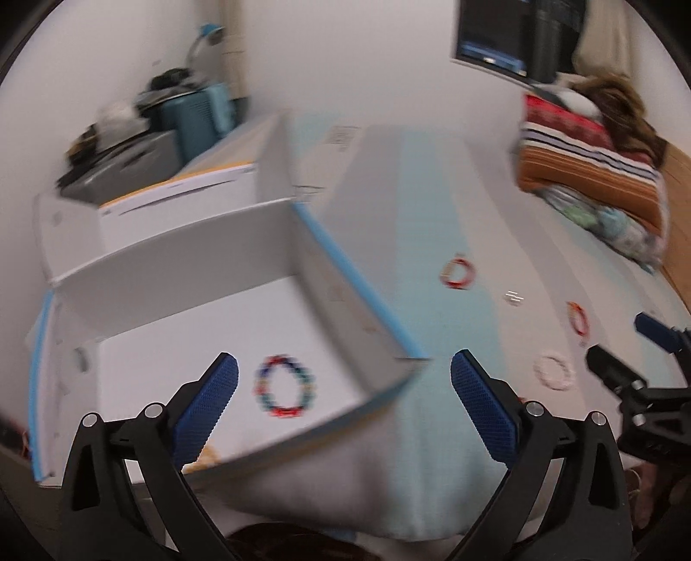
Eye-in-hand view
Does the surface at 414,114 appear closer to the camera than the surface at 354,380 in this picture? no
Could you estimate how far the surface at 510,284 is from the camera? (in centimetres) Number only. 39.4
At what distance from the camera does the surface at 467,118 appear? (in centimetres) Number only. 96.9
Which is the far one, the surface at 416,314 or the surface at 452,98? surface at 452,98
I'm wondering how far the surface at 416,314 is from the surface at 452,98. (in centimetres) Number only. 113.6
If I'm looking through this camera, how far away is the surface at 391,138? (in centimetres) Number only. 94.7
